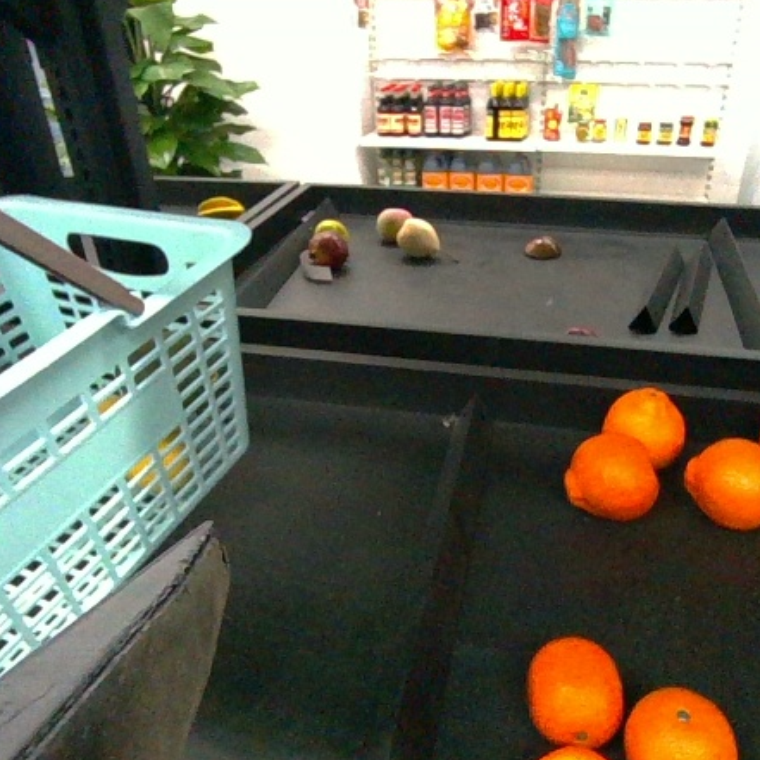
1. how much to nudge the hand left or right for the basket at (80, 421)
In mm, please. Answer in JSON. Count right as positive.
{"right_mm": -218}
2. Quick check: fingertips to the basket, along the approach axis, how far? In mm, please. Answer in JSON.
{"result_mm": 257}
